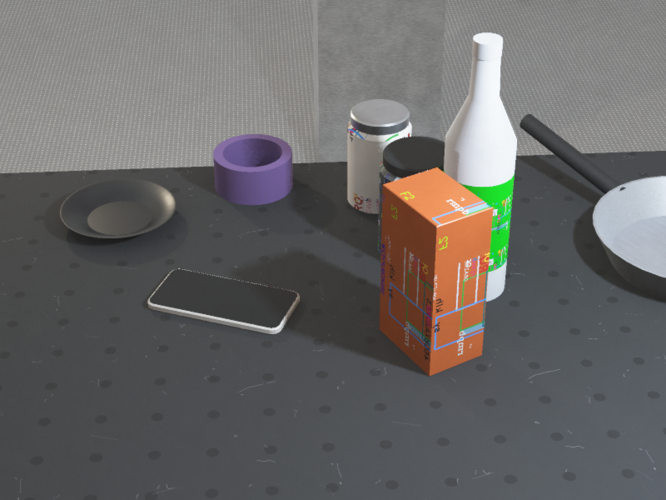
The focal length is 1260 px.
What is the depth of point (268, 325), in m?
1.359
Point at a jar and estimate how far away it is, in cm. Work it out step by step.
Position in the image: (369, 146)
Edge pixels: (377, 215), (380, 99)
Size in pixels = √((380 − 377)² + (215 − 99)²) = 116 px
Physical size ≈ 14.2 cm
Depth = focal length × physical size ÷ size in pixels = 1260 × 14.2 ÷ 116 = 154.2 cm
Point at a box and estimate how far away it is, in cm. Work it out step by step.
Position in the image: (434, 269)
Edge pixels: (433, 373), (438, 168)
Size in pixels = √((438 − 433)² + (373 − 168)²) = 205 px
Physical size ≈ 21.0 cm
Depth = focal length × physical size ÷ size in pixels = 1260 × 21.0 ÷ 205 = 129.1 cm
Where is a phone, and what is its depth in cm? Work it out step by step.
Position in the image: (225, 301)
Edge pixels: (158, 287), (291, 314)
Size in pixels = √((291 − 158)² + (314 − 287)²) = 136 px
Physical size ≈ 15.9 cm
Depth = focal length × physical size ÷ size in pixels = 1260 × 15.9 ÷ 136 = 147.3 cm
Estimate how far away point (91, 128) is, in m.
3.374
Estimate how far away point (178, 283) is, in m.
1.426
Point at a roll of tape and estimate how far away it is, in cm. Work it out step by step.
Position in the image: (255, 178)
Edge pixels: (214, 170), (292, 168)
Size in pixels = √((292 − 214)² + (170 − 168)²) = 78 px
Physical size ≈ 9.7 cm
Depth = focal length × physical size ÷ size in pixels = 1260 × 9.7 ÷ 78 = 156.7 cm
